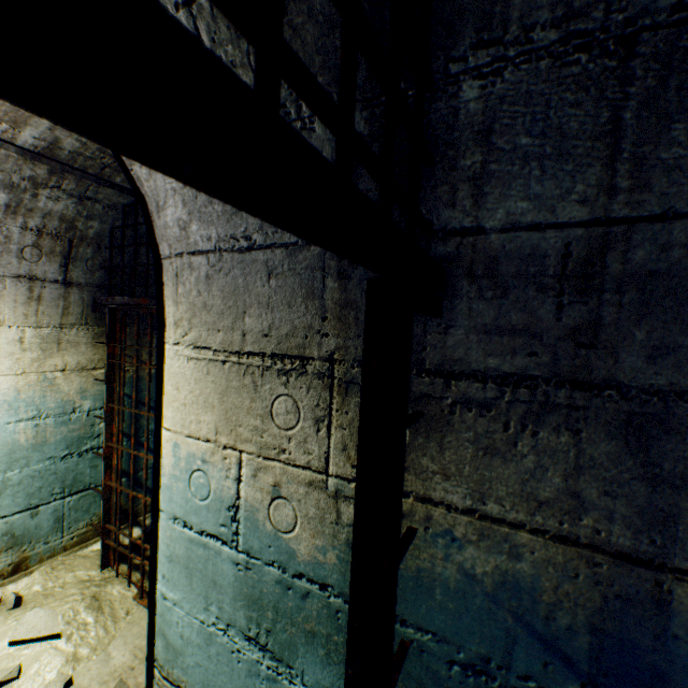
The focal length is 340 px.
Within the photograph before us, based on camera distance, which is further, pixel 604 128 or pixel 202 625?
pixel 202 625

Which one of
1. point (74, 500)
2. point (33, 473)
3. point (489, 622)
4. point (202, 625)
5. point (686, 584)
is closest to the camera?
point (686, 584)

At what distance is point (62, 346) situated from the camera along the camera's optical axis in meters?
2.60

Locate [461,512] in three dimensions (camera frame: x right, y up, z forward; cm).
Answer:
(29, -41, 84)

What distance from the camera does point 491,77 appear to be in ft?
2.34

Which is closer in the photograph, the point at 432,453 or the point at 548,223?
the point at 548,223

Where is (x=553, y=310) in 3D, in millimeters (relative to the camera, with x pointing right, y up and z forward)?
(450, 73, 741)

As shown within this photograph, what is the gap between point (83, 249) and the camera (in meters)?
2.61

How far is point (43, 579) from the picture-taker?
248 centimetres

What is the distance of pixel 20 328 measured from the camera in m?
2.37

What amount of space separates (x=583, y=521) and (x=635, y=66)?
880 mm

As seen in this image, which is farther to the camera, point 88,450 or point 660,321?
point 88,450

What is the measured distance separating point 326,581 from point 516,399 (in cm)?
76

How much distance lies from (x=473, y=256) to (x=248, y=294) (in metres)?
0.70

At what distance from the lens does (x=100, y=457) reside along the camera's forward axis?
2883mm

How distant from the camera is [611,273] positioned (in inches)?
27.2

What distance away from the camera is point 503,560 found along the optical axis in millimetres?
794

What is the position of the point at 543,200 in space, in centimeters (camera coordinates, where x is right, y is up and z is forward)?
(42, 30, 73)

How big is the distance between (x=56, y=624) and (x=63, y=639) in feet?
0.35

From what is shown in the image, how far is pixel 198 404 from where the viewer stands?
125 centimetres

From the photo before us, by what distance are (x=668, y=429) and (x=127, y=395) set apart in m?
3.50

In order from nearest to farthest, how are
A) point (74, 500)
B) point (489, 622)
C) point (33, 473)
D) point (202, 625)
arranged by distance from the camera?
1. point (489, 622)
2. point (202, 625)
3. point (33, 473)
4. point (74, 500)

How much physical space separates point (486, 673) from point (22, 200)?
3.23 m
